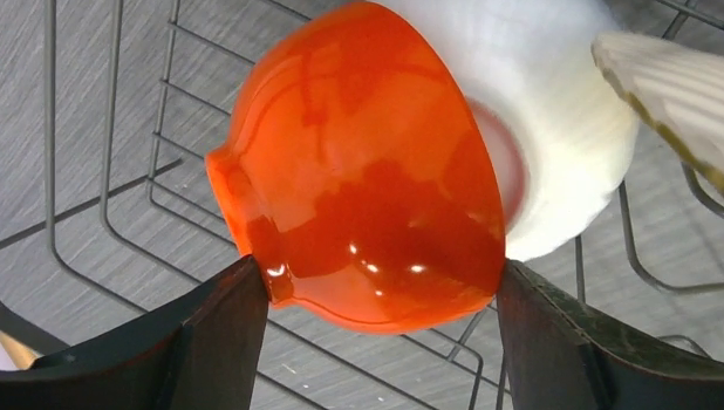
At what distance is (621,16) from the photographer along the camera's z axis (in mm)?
189

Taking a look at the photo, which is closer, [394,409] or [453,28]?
[453,28]

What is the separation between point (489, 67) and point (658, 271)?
0.155 meters

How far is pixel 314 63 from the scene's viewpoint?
124 millimetres

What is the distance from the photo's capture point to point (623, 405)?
64 mm

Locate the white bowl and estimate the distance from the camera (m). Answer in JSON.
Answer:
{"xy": [531, 60], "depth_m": 0.141}

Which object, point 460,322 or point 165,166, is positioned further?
point 165,166

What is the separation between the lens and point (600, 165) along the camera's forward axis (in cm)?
14.7

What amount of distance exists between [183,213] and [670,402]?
12.09 inches

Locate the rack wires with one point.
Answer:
[50, 154]

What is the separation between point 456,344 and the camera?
296mm

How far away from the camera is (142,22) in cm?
26.9

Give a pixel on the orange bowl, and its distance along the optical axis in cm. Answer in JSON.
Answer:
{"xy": [360, 176], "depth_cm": 11.8}

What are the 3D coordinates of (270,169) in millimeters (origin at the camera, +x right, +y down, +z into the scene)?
(-22, -9, 125)

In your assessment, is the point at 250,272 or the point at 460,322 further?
the point at 460,322

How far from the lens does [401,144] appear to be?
0.383 feet

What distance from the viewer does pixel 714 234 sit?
21.5 centimetres

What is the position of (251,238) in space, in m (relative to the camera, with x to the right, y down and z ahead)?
(-0.028, 0.008, 0.130)

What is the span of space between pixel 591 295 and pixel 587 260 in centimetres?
2.1

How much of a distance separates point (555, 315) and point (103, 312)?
0.395 metres
